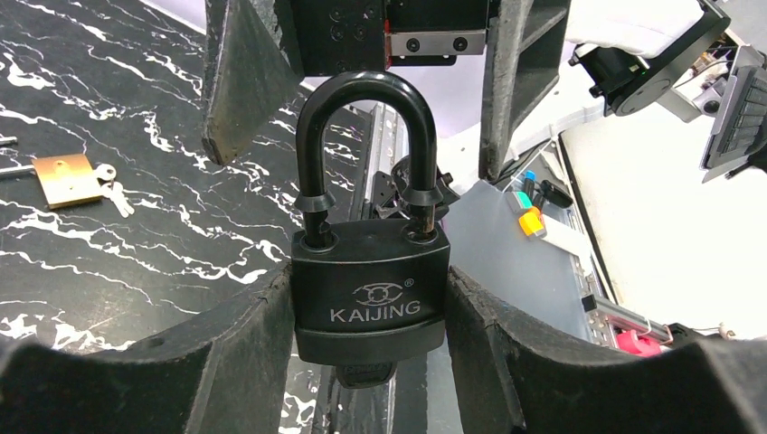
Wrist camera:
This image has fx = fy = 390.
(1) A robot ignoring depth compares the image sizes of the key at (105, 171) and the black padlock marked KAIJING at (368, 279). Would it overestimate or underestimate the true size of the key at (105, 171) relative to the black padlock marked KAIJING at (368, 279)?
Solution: Underestimate
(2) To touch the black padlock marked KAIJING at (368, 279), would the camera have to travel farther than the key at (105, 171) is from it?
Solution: No
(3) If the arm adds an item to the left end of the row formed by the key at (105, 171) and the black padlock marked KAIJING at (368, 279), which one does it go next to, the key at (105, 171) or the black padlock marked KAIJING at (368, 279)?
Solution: The key
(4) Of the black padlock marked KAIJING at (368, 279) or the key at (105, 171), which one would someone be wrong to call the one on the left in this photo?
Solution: The black padlock marked KAIJING
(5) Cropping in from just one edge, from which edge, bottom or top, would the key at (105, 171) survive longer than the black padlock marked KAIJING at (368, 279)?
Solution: Bottom
